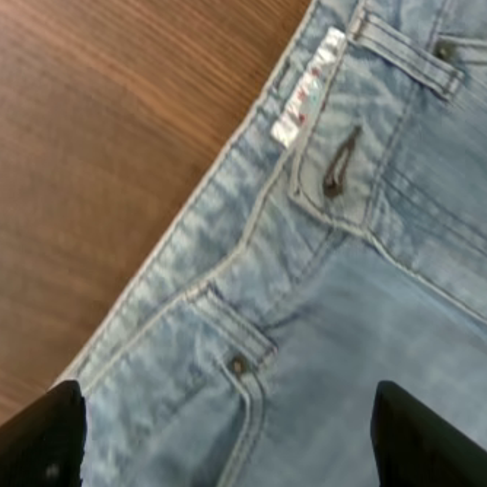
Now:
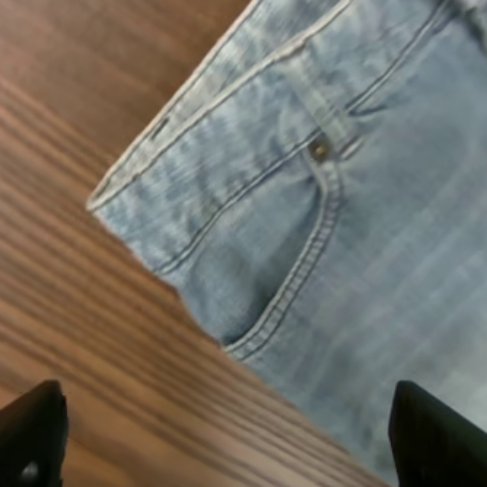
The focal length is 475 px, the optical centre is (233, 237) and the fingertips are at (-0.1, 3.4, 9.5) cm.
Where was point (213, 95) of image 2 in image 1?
[129, 334]
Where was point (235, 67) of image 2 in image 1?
[149, 303]
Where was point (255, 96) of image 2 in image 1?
[169, 333]
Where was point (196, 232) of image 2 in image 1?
[124, 463]
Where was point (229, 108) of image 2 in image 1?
[145, 348]
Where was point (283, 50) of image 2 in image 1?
[190, 291]
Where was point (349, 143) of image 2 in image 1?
[264, 355]
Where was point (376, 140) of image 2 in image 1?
[291, 348]
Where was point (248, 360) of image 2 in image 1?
out of view
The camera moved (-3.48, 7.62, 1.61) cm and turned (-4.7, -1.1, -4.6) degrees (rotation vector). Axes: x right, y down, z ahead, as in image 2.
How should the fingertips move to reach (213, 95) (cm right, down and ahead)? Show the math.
Match in image 1: (129, 334)
Lens distortion: small
Without the rotation = (129, 334) rotated by (4.7, 1.1, 4.6) degrees = (134, 286)
Shift in y = 286 − 95 = 191 px
Pixels from centre = 286 − 237 = 49 px
Depth = (focal length × move down − pixels from centre × move ahead) / shift = (475 × 7.62 − 49 × 1.61) / 191 = (3619.5 − 78.89) / 191 = 3540.61 / 191 = 18.5 cm
Right of the camera = (x − centre x) × depth / focal length = (213 − 233) × 18.5 / 475 = -0.8 cm
Down from the camera = (y − centre y) × depth / focal length = (95 − 237) × 18.5 / 475 = -5.5 cm
From the fingertips = (right, down, depth) − fingertips = (-0.8, -5.5, 18.5) − (-0.1, 3.4, 9.5) = (-0.7, -8.9, 9.0) cm
Between the fingers? no
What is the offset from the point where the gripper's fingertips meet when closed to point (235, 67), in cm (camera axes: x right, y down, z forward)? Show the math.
Match in image 1: (149, 303)
Lens distortion: small
Without the rotation = (149, 303) rotated by (4.7, 1.1, 4.6) degrees = (156, 257)
Shift in y = 257 − 67 = 190 px
Pixels from centre = 257 − 237 = 20 px
Depth = (focal length × move down − pixels from centre × move ahead) / shift = (475 × 7.62 − 20 × 1.61) / 190 = (3619.5 − 32.2) / 190 = 3587.3 / 190 = 18.9 cm
Right of the camera = (x − centre x) × depth / focal length = (235 − 233) × 18.9 / 475 = 0.1 cm
Down from the camera = (y − centre y) × depth / focal length = (67 − 237) × 18.9 / 475 = -6.8 cm
From the fingertips = (right, down, depth) − fingertips = (0.1, -6.8, 18.9) − (-0.1, 3.4, 9.5) = (0.2, -10.2, 9.4) cm
Between the fingers? no
